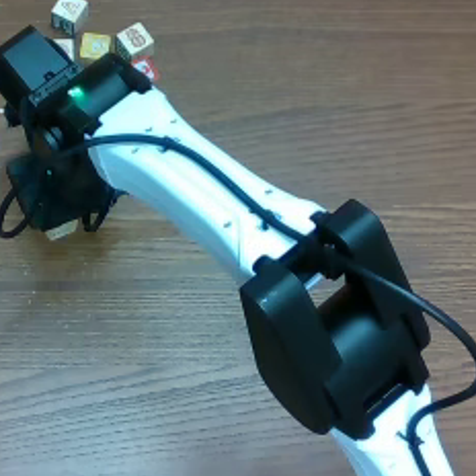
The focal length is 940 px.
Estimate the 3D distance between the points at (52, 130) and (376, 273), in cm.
25.1
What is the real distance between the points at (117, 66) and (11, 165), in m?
0.20
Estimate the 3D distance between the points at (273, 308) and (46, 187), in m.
0.34
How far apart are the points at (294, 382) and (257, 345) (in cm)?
3.2
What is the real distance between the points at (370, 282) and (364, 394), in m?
0.07
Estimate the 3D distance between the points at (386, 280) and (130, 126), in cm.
19.8
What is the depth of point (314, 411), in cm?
56.0
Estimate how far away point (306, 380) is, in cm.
54.2
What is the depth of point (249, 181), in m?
0.58
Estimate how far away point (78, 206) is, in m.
0.83
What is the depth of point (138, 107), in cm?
64.3
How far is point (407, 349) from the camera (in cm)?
57.1
